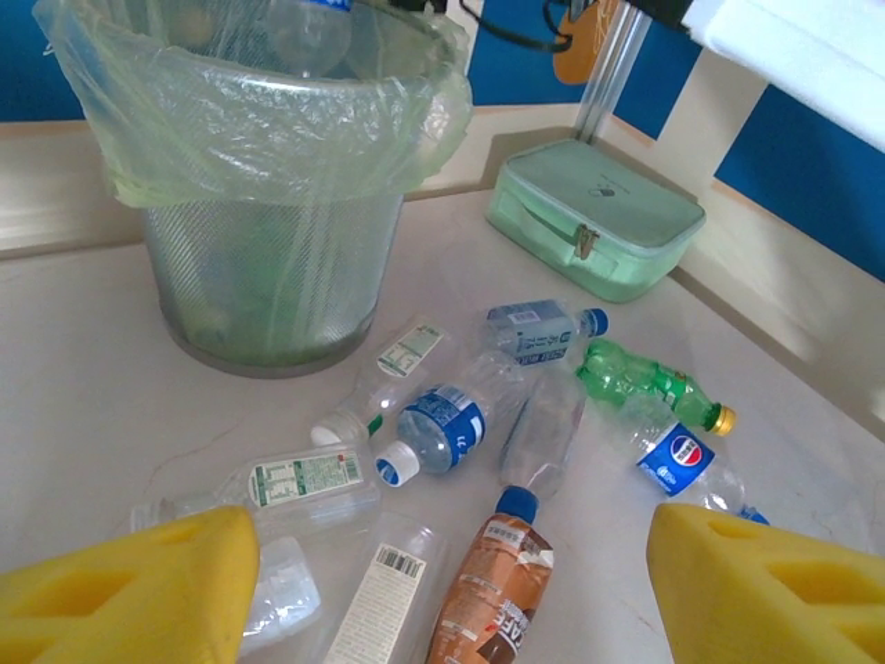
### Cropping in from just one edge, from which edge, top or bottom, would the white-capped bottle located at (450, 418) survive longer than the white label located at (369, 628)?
bottom

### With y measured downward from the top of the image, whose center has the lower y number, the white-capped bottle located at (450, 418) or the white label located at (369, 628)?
the white-capped bottle

